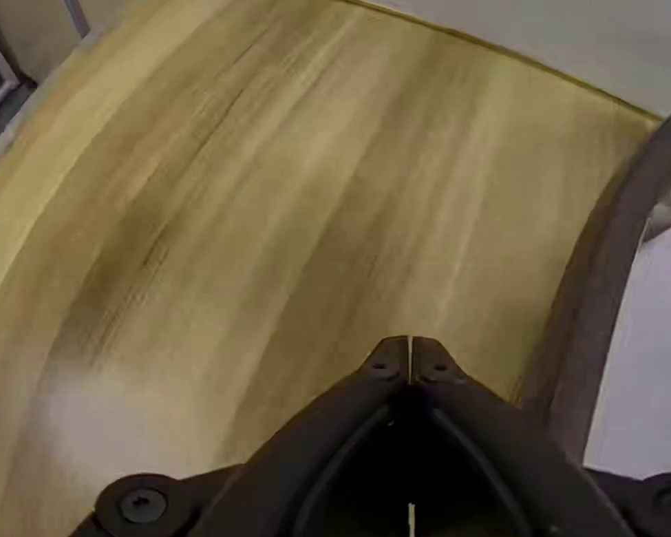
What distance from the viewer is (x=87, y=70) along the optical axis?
32.5cm

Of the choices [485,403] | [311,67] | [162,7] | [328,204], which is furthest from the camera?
[162,7]

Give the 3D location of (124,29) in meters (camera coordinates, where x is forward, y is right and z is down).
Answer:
(0.344, -0.251, -0.243)

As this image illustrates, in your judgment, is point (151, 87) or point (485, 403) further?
point (151, 87)

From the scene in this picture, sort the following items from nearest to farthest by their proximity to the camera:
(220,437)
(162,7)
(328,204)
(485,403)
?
(485,403)
(220,437)
(328,204)
(162,7)

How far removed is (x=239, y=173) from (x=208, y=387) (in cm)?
15.2

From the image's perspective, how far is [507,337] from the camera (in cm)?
23.7

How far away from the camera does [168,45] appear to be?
0.331m

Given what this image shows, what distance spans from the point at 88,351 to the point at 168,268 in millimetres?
86

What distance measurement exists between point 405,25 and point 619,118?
23.7 centimetres

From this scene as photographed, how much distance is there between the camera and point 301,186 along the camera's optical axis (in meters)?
0.277

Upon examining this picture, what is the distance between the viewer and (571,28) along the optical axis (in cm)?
24.0

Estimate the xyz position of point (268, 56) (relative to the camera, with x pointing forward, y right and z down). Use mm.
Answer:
(320, -68, -189)

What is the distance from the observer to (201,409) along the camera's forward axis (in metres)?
0.233

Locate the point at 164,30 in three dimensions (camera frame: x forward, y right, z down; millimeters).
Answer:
(340, -194, -234)

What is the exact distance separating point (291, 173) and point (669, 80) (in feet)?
1.116

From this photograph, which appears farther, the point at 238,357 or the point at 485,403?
the point at 238,357

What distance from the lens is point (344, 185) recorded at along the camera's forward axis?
0.276 metres

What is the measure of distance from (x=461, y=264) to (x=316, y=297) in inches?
3.87

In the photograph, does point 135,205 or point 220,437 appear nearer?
point 220,437

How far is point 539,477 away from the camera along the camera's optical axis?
0.183ft

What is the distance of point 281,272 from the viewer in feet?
0.847
